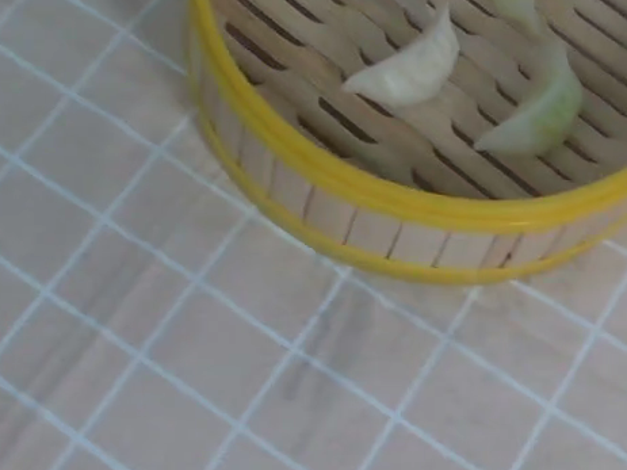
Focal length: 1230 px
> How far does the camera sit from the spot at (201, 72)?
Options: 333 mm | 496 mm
496 mm
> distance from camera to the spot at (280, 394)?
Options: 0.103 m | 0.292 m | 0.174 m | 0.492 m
0.492 m
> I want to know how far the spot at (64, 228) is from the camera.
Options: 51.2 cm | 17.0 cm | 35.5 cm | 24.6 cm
51.2 cm
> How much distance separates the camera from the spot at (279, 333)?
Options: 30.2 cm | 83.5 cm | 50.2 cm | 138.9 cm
50.2 cm
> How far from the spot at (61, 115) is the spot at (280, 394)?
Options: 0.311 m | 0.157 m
0.157 m
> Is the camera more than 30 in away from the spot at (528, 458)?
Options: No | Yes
No
